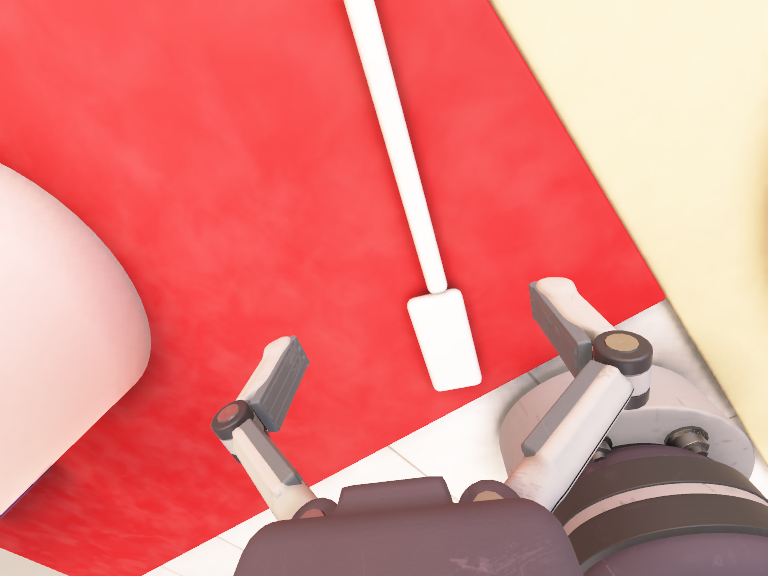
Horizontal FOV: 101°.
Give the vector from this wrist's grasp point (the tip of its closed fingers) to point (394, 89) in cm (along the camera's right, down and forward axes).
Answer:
(-0.4, -11.9, 4.0)

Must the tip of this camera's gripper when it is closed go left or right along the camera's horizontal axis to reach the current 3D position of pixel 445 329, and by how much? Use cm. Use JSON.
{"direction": "right", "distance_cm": 3.5}

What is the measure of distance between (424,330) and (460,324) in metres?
0.026

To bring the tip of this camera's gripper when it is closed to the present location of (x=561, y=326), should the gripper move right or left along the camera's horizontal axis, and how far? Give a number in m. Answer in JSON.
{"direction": "right", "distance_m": 0.041}

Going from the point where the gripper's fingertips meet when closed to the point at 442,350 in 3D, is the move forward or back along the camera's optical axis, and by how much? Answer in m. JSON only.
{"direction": "forward", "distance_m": 0.113}

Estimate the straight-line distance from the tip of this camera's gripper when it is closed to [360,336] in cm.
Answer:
13.2

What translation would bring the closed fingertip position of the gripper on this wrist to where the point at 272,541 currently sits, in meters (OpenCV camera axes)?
(-0.029, 0.028, -0.075)

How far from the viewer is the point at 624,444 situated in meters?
0.228

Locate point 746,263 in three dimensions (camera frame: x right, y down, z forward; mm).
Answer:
(237, -16, 210)

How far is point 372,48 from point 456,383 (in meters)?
0.227

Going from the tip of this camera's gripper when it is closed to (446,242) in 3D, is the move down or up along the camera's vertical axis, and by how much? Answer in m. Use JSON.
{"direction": "up", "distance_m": 0.045}

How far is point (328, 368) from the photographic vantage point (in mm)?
273

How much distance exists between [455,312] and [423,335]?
0.030 m

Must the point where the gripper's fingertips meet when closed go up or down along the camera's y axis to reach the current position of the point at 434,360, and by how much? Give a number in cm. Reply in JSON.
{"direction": "down", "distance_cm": 4.1}

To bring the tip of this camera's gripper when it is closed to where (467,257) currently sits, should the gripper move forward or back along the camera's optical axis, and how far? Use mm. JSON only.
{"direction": "forward", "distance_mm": 89}

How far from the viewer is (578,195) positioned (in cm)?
19.4

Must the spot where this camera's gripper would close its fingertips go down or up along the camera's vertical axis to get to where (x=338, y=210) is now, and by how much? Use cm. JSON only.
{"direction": "up", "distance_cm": 6.5}

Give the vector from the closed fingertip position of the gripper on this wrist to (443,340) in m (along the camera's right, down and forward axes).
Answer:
(0.034, 0.024, 0.108)

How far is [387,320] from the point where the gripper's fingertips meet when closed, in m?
0.118

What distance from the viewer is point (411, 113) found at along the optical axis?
180mm
